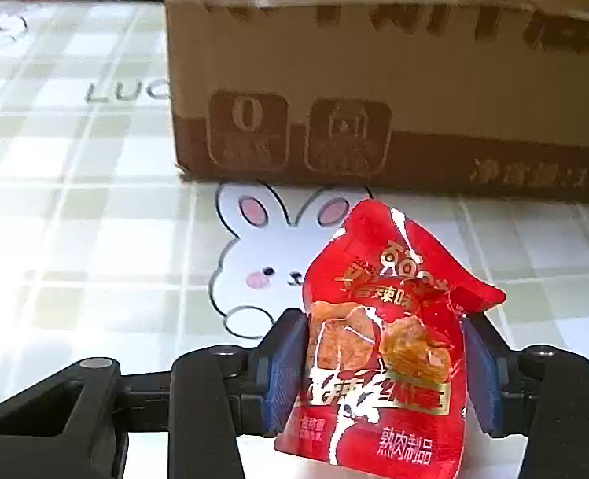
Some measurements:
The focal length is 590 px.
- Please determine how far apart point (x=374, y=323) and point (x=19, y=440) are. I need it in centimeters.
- Close to 10.1 cm.
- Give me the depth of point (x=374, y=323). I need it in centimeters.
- Maybe 15.4 cm.
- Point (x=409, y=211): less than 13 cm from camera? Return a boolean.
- false
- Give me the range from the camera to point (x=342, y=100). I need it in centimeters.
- Maybe 25.2 cm.
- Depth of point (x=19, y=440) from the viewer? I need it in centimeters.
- I'd estimate 7.4 cm.
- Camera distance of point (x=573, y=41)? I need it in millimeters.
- 223 mm or so.
